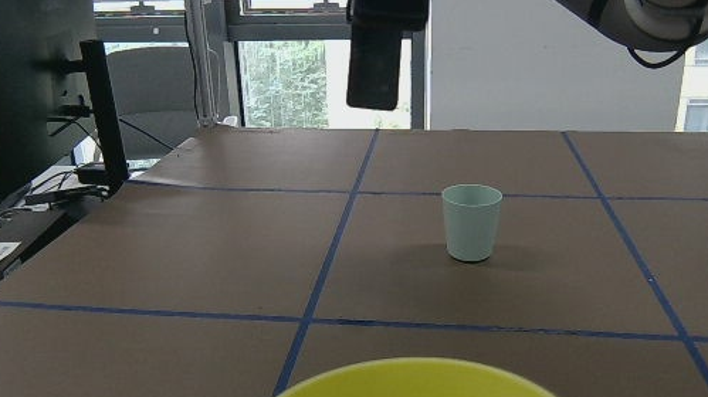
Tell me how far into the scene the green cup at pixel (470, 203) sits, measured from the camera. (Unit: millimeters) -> 877 millimeters
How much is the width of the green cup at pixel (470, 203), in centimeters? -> 6.8 centimeters
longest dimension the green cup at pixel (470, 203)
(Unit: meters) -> 0.104 meters
